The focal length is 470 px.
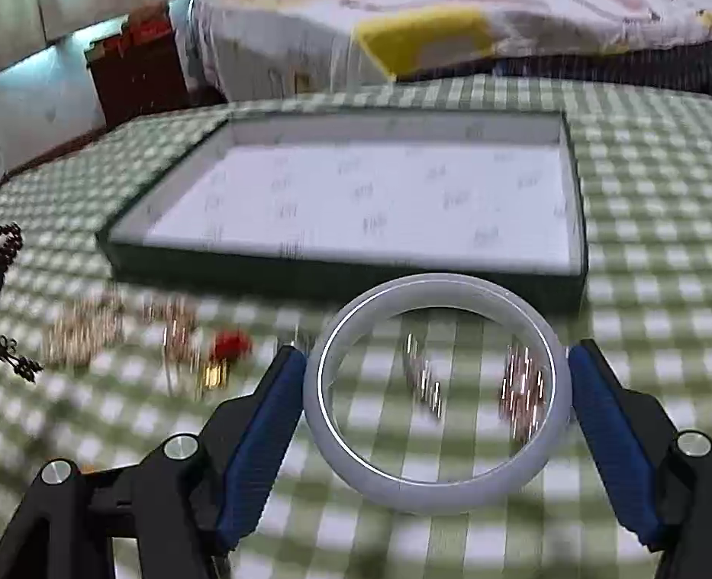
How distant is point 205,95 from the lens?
2.286 m

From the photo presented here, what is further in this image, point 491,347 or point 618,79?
point 618,79

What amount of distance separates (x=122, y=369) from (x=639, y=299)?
303 mm

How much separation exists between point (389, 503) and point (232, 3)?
1.735 metres

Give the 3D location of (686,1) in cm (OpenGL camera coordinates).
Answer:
(87.9, 77.7, -85.2)

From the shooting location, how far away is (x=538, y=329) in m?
0.120

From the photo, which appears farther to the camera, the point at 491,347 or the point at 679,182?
the point at 679,182

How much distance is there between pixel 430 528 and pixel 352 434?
57 millimetres

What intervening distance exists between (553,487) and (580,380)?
87mm

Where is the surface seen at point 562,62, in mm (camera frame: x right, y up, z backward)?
(357, 399, -696)

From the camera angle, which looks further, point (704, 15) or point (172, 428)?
point (704, 15)

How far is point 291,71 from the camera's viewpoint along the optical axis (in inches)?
32.33

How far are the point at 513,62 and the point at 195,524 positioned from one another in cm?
75.6

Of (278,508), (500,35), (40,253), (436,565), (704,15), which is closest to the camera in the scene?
(436,565)

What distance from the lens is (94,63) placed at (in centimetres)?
176.2

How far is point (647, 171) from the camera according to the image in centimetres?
31.5

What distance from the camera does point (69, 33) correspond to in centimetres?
179.9

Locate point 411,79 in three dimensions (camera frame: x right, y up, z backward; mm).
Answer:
(73, 298, -615)

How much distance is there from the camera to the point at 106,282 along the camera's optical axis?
0.329 metres

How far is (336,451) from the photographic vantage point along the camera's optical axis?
0.110m

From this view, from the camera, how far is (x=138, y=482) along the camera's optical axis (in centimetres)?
7.1

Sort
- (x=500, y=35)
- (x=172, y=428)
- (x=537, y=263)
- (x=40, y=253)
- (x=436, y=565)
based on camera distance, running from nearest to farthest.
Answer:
(x=436, y=565)
(x=172, y=428)
(x=537, y=263)
(x=40, y=253)
(x=500, y=35)

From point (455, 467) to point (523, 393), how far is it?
0.044 meters
